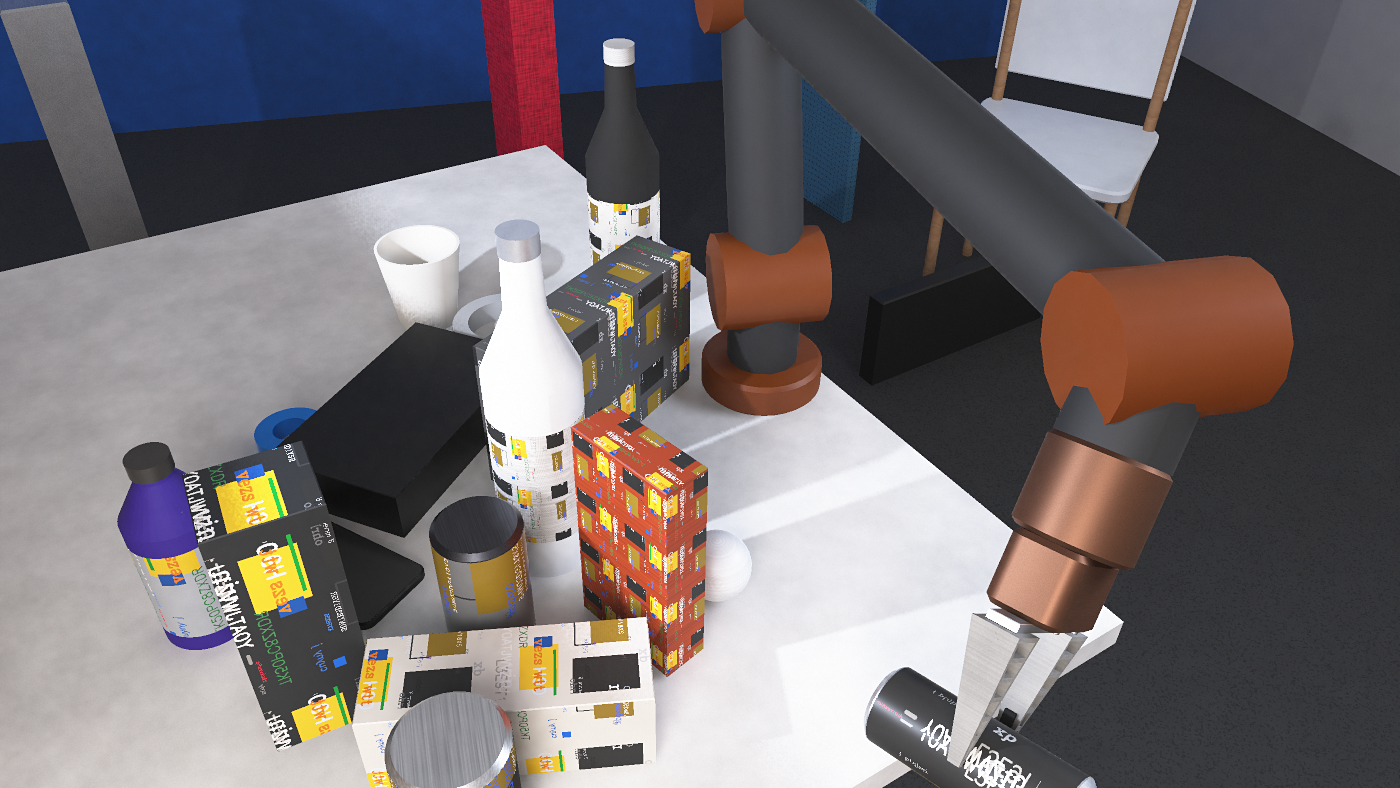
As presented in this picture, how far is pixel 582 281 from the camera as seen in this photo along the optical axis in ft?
3.118

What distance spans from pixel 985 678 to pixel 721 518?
0.365 m

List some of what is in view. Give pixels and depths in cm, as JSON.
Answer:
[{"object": "box", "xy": [281, 588], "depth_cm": 65.4}]

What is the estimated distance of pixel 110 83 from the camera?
346.8 centimetres

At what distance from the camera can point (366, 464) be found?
90.1 cm

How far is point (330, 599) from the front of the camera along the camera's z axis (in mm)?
678

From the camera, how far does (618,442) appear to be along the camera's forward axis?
28.11 inches

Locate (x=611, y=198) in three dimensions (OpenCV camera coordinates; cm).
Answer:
(-9.0, -19.9, 106.7)

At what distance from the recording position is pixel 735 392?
1.025 m

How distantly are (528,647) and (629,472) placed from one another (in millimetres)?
142

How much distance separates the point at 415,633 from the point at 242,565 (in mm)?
211

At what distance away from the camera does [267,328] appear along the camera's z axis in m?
1.147

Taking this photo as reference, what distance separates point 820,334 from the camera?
8.736ft

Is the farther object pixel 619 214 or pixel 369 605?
pixel 619 214

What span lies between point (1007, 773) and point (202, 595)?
572 millimetres

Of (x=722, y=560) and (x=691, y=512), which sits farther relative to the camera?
(x=722, y=560)

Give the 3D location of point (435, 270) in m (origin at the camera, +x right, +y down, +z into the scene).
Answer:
(-0.275, -0.128, 1.092)

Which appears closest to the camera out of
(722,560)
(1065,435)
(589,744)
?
(1065,435)
